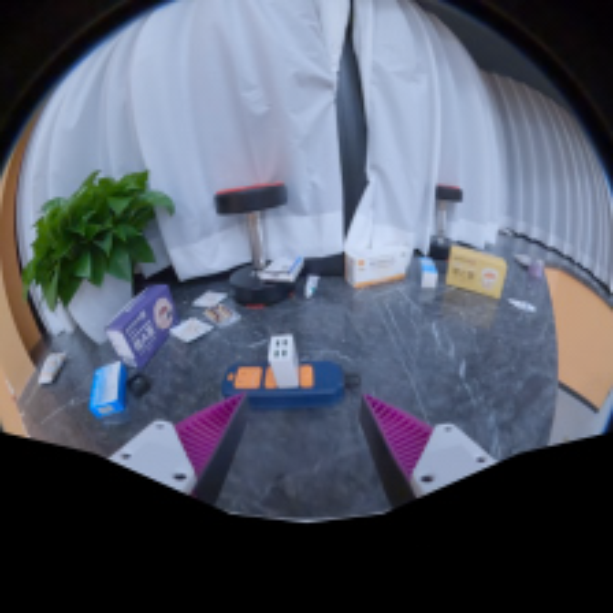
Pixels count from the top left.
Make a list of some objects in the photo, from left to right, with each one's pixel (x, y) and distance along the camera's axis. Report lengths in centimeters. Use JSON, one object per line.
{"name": "small black object", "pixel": [138, 384], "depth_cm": 31.9}
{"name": "purple box", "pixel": [143, 327], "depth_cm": 38.5}
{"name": "white packet", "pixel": [190, 329], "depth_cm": 47.5}
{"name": "white packet", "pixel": [212, 296], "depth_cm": 60.9}
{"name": "small black object", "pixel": [247, 288], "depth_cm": 52.8}
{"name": "black round stool", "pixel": [250, 201], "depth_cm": 43.0}
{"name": "white power adapter", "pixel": [283, 357], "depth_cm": 27.6}
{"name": "blue power strip", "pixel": [321, 384], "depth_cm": 29.8}
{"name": "small black object", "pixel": [351, 381], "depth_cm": 31.9}
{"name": "white orange box", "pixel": [389, 264], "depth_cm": 59.8}
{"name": "small blue white box", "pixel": [428, 272], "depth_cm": 56.6}
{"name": "black round stool", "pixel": [439, 247], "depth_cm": 74.5}
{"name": "yellow box", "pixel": [469, 269], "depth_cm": 52.5}

